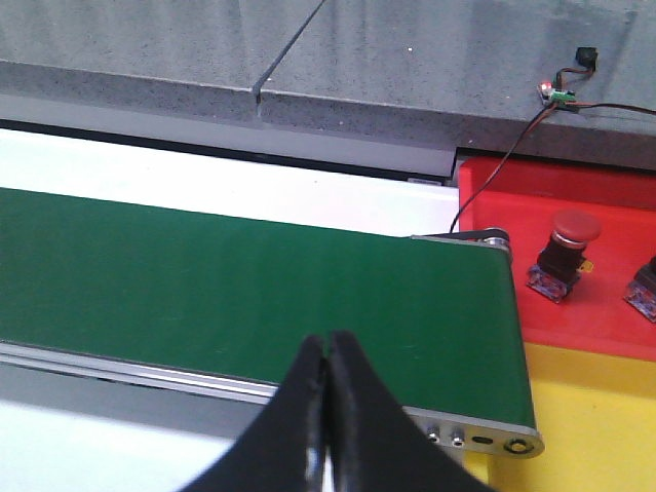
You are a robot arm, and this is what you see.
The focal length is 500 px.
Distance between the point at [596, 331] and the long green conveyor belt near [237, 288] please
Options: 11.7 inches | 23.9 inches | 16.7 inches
11.7 inches
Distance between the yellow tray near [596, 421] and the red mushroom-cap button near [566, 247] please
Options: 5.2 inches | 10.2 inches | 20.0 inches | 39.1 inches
5.2 inches
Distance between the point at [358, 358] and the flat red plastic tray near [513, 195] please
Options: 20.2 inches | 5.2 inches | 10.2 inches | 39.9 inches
20.2 inches
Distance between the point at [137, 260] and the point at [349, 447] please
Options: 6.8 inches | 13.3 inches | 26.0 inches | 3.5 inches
13.3 inches
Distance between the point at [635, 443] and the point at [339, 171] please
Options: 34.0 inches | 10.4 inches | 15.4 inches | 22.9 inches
15.4 inches
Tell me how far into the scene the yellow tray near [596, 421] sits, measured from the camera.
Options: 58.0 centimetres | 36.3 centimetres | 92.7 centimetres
36.3 centimetres
